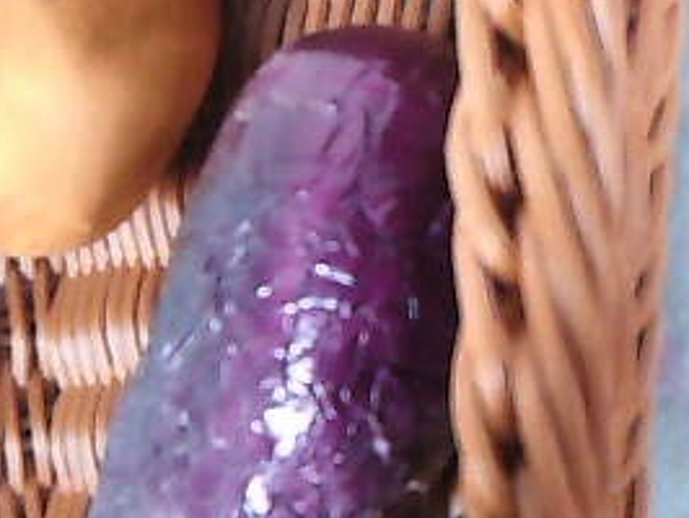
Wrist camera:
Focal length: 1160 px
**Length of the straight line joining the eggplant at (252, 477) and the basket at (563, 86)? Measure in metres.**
0.056 m

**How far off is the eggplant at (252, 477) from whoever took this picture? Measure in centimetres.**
12.7 cm

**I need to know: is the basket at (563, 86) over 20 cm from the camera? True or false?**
false

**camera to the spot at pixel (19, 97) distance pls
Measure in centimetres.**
17.6 cm

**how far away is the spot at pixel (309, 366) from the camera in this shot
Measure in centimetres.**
12.8 cm

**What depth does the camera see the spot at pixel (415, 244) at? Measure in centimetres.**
13.0 cm

